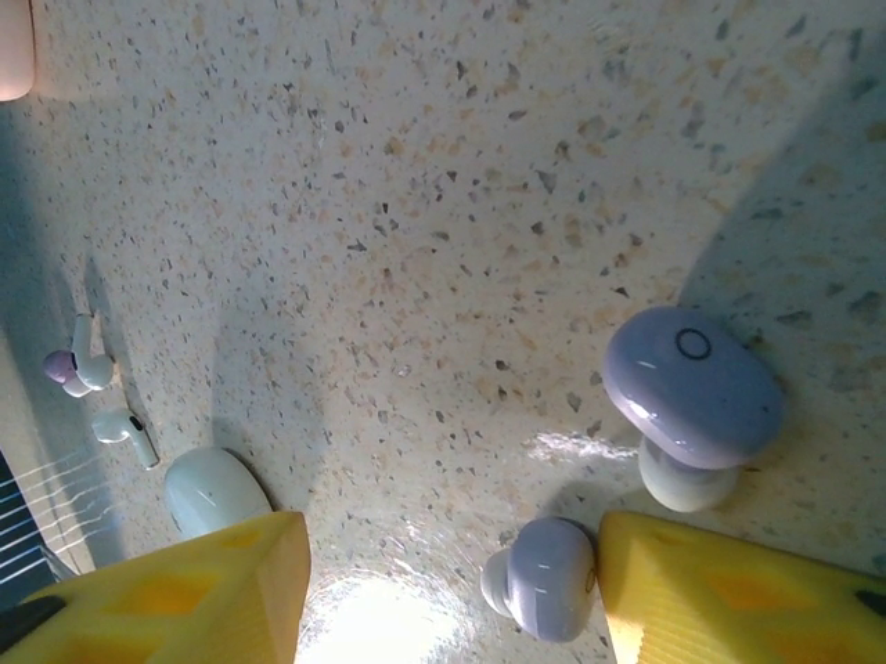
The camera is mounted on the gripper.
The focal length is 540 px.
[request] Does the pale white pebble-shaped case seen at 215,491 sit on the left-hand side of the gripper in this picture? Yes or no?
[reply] Yes.
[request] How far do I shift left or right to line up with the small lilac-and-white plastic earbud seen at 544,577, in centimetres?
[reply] Roughly 1.5cm to the right for the small lilac-and-white plastic earbud seen at 544,577.
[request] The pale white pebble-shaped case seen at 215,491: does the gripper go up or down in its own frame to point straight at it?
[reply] In the gripper's frame, the vertical direction toward the pale white pebble-shaped case seen at 215,491 is down.
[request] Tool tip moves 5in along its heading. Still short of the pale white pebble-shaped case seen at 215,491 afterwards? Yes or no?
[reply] No.
